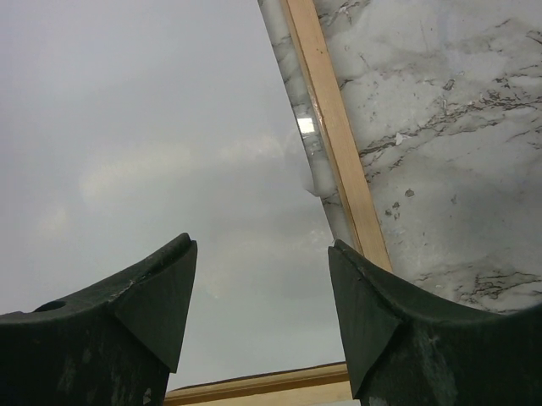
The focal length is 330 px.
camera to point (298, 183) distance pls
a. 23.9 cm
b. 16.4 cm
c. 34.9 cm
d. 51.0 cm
a. 23.9 cm
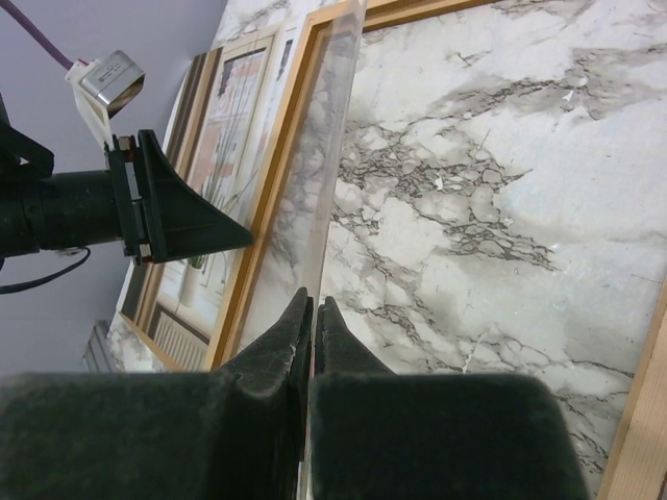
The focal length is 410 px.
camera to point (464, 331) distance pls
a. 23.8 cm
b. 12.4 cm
a. 23.8 cm
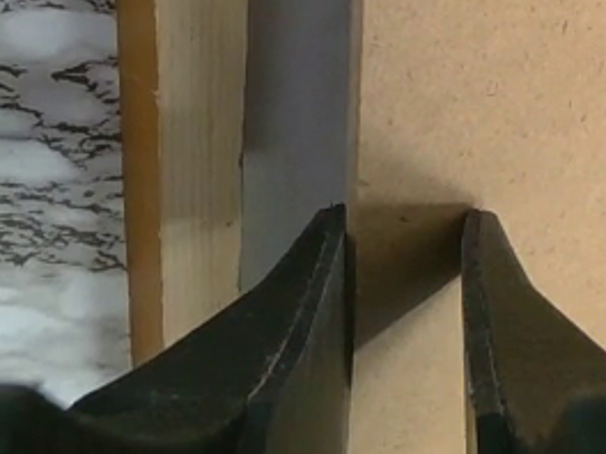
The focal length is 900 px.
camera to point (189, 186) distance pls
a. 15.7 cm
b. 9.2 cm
a. 15.7 cm
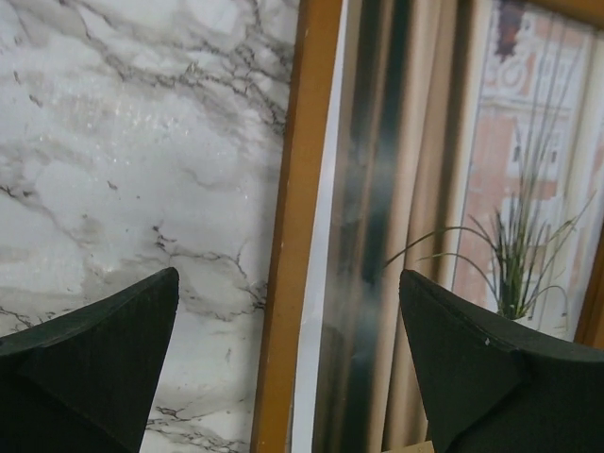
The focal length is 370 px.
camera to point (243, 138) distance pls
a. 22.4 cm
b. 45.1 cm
a. 22.4 cm
